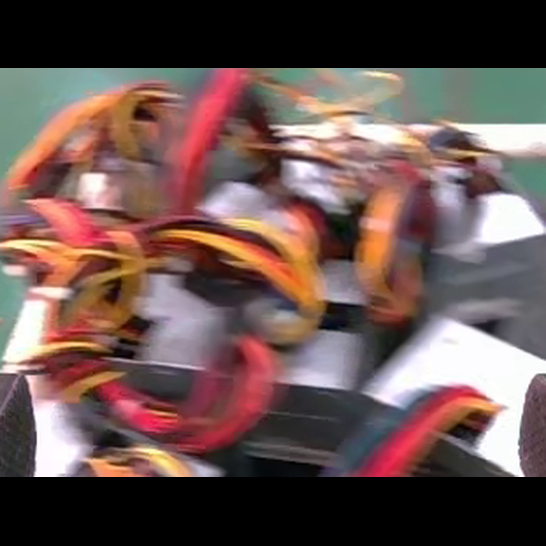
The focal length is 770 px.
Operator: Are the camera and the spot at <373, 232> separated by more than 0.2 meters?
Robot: Yes
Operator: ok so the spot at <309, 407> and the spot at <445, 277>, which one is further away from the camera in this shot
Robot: The spot at <445, 277>
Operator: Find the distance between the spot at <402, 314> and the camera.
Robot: 0.345 meters
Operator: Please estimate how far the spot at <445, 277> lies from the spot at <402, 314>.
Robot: 0.080 meters
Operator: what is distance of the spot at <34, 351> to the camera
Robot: 0.306 meters
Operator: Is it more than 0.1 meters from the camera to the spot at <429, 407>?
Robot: Yes
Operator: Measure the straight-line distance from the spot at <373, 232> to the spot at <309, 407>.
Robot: 0.085 meters
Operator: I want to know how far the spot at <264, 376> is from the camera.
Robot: 0.315 meters
